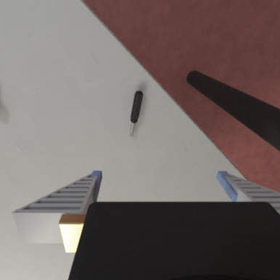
quick q: the screwdriver near (136,110) under 400 mm from the cam?
Yes.
Determine whether the point at (259,141) is located at a distance greater than 3000 mm from the camera.
No.
If you stretched a string from the point at (259,141) straight to the screwdriver near (136,110), how long would it be?
Approximately 1441 mm.
How far off is the point at (179,113) from whoever took this picture?
Approximately 362 mm.
Identify whichever of the point at (87,32) and the point at (202,45) lies farther from the camera.
The point at (202,45).
